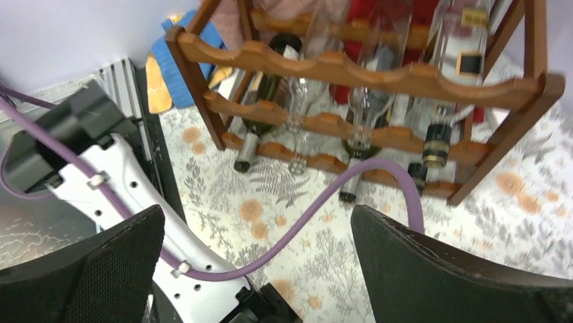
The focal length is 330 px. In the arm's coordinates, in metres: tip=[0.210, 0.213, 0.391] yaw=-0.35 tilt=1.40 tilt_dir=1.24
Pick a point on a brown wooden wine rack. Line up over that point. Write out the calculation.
Brown wooden wine rack: pixel (527, 95)
Where the gripper would land: (303, 313)
Offset right in the picture ~ 0.241 m
Offset up in the picture ~ 0.162 m
Picture right, in the arm's axes = (cos(yaw), sin(yaw)) = (cos(-0.35), sin(-0.35)) = (0.939, -0.343)
Picture up, in the arm's axes = (-sin(yaw), cos(yaw)) = (0.343, 0.939)
Move = offset right * picture right + offset up * picture up = 0.241 * (0.939, -0.343) + 0.162 * (0.343, 0.939) = (0.282, 0.069) m
Target = tip + move = (0.210, 0.213) + (0.282, 0.069) = (0.492, 0.282) m
Length of the move = sqrt(0.282**2 + 0.069**2) = 0.290 m
Already lined up (within 0.02 m)? 0.290 >= 0.02, so no
